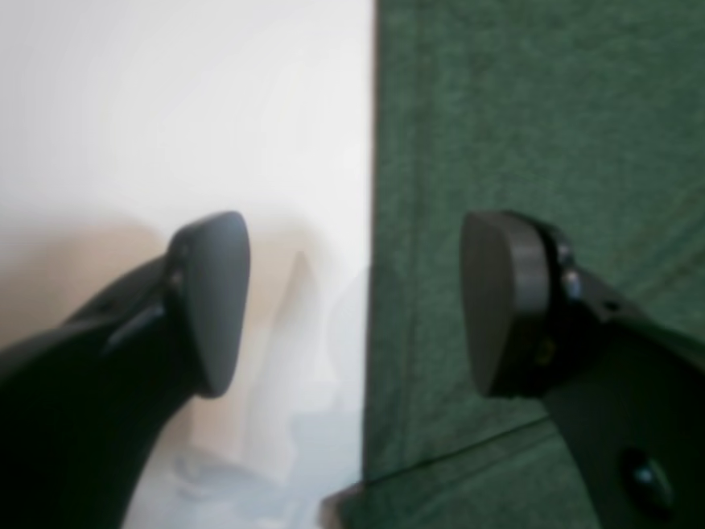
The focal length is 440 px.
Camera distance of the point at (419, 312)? 16.5 centimeters
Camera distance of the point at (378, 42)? 15.7 centimeters
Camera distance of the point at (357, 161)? 15.9 centimeters
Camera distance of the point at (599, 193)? 17.2 centimeters
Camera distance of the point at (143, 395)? 7.5 centimeters
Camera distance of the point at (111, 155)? 15.0 centimeters
